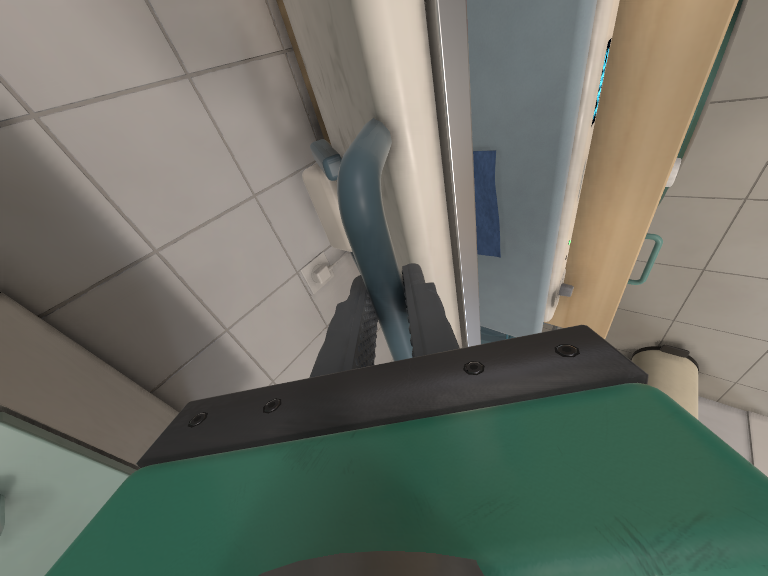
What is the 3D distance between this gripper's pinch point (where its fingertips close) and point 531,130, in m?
0.288

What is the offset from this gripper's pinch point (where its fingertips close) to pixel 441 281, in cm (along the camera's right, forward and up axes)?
(4.4, 5.3, 0.4)

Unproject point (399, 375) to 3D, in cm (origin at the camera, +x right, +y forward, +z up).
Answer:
(0.4, 7.0, -2.2)

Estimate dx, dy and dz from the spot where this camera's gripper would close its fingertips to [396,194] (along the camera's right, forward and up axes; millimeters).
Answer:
(5, 9, 63)

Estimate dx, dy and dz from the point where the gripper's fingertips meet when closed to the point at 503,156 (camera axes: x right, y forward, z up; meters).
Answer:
(0.150, 0.182, 0.168)

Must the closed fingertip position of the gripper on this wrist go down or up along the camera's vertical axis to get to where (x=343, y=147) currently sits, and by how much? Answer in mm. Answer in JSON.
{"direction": "up", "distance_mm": 153}

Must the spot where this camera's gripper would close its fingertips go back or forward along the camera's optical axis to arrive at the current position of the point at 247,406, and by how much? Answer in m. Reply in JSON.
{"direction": "back", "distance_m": 0.112}

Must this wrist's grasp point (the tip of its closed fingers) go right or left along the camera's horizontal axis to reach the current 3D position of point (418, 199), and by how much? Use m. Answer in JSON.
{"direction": "right", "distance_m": 0.019}

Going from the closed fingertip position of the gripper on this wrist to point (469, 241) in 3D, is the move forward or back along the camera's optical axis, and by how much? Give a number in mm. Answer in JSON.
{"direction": "forward", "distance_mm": 39}

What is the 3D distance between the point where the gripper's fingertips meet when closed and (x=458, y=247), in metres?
0.075

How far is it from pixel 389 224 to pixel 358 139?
111 mm

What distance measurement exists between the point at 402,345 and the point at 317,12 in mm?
233

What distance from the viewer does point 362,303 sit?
142mm

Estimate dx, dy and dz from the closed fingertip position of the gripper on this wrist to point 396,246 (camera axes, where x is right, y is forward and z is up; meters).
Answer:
(0.007, 0.072, 0.036)

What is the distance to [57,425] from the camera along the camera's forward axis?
21.0 centimetres

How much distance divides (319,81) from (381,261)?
25.9 centimetres

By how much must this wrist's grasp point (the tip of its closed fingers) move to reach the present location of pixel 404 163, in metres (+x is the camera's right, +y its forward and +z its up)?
(0.009, -0.010, 0.076)

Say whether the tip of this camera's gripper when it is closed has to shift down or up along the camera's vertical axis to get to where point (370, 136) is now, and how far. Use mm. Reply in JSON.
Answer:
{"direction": "up", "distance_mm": 75}

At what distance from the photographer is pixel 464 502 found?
41 millimetres

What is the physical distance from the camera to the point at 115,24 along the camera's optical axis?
37.8cm
